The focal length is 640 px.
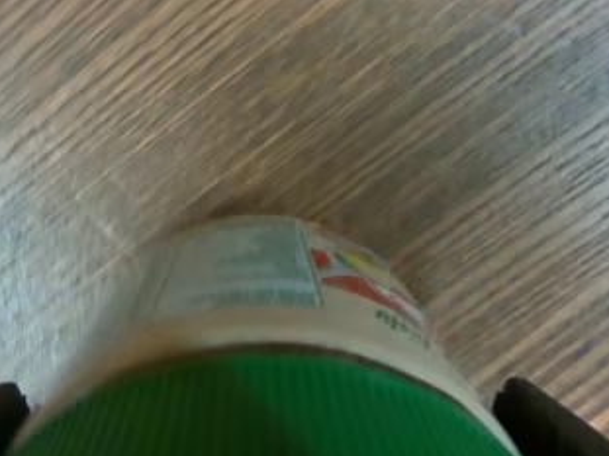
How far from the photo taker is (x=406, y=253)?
0.128 meters

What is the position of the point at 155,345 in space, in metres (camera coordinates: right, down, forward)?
(-0.018, 0.014, 0.077)

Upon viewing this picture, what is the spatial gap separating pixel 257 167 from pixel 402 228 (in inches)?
1.21

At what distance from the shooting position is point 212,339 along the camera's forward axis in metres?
0.077

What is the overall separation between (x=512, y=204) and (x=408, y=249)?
2.2cm

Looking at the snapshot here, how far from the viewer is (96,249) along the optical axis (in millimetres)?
123

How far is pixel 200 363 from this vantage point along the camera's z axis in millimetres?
73

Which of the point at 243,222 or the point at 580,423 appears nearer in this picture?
the point at 580,423

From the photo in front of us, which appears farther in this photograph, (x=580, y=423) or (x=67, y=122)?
(x=67, y=122)

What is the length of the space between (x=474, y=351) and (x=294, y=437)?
8.0cm

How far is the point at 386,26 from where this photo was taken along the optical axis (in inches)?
4.57

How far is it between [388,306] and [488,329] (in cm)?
4.1

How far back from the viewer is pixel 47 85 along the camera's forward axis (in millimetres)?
115

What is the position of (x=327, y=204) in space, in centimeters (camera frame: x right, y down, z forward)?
(0.4, -0.5, 12.4)

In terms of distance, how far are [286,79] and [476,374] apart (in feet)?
0.237

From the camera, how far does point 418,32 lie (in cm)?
11.7

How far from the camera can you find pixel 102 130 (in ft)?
0.385

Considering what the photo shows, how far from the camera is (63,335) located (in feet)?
0.418

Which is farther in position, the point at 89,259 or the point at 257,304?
the point at 89,259

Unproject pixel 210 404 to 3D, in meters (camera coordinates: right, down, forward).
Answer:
(-0.010, 0.018, 0.067)
